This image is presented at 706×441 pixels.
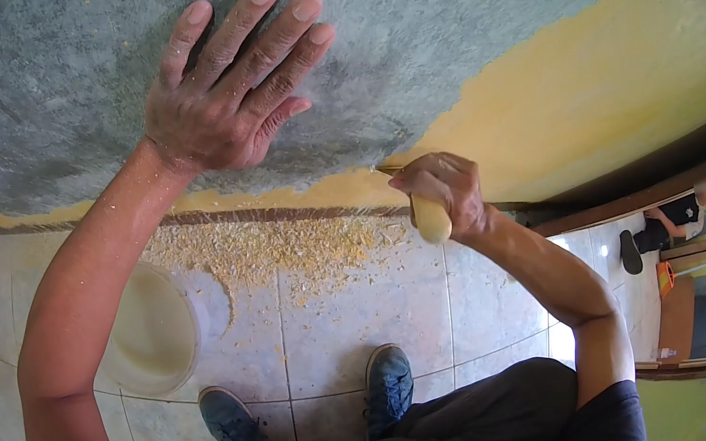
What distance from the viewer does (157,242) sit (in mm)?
507

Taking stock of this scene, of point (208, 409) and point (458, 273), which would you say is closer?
point (208, 409)

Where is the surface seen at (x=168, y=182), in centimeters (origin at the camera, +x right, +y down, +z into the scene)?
(-14.0, -2.9, 18.9)

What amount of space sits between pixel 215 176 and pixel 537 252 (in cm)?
39.3

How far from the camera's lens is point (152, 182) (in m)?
0.179

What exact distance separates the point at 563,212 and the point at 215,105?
3.059 ft

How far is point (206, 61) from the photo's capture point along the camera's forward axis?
130 mm

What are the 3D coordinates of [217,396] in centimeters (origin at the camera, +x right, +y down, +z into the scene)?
(-25.6, 34.1, 44.1)

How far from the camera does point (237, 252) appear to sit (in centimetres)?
55.4

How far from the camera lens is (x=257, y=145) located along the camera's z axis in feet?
0.677

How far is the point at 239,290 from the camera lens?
53.9cm

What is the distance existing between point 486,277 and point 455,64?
645 mm

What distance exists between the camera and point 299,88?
0.200 m

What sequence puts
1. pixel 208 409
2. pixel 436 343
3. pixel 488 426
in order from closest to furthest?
pixel 488 426
pixel 208 409
pixel 436 343

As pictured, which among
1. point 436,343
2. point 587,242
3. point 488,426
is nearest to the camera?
point 488,426

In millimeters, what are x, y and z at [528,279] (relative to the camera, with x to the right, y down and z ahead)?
(207, 69, 293)

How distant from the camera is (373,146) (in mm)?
313

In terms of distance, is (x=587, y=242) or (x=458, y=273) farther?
(x=587, y=242)

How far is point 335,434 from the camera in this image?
51.2cm

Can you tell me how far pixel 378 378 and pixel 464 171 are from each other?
0.453m

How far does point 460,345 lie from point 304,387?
385 mm

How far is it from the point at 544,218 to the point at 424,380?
2.050ft

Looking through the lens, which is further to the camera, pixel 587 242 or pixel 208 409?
pixel 587 242
